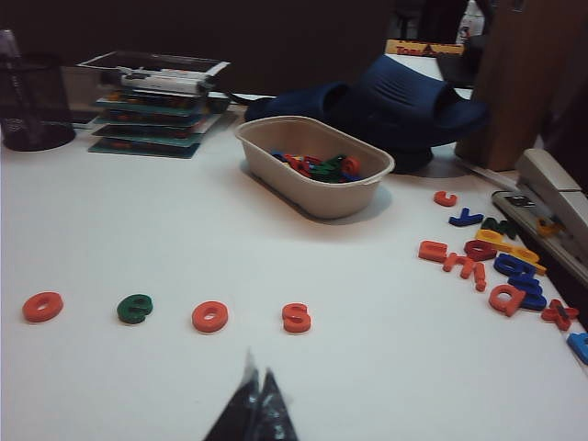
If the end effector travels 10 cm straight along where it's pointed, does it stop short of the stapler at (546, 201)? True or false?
True.
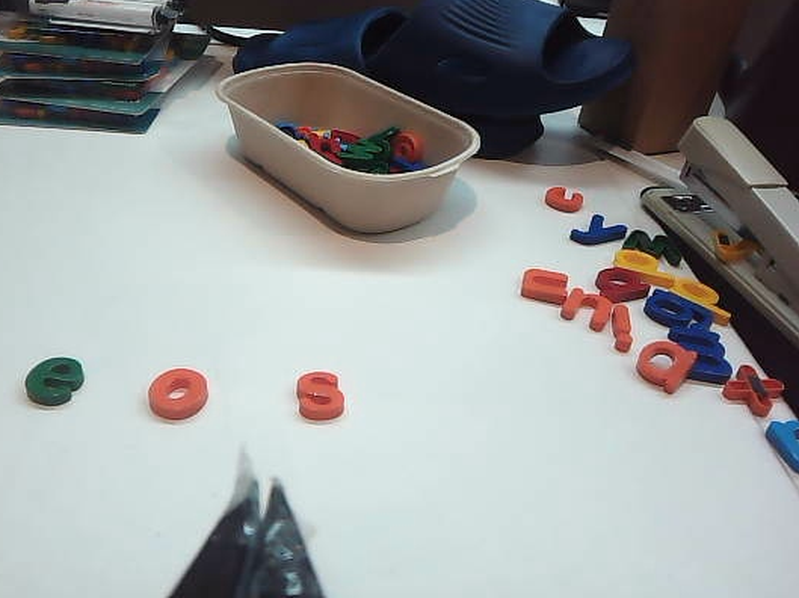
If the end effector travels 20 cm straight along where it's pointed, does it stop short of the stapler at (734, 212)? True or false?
True.
